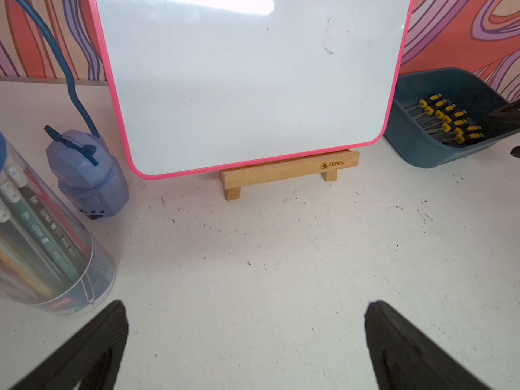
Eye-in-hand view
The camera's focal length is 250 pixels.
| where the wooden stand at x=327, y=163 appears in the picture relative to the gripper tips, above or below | Above. |
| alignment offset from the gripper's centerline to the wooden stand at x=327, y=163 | Right 10.8 cm / down 4.7 cm. |
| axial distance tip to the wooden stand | 23.5 cm. |
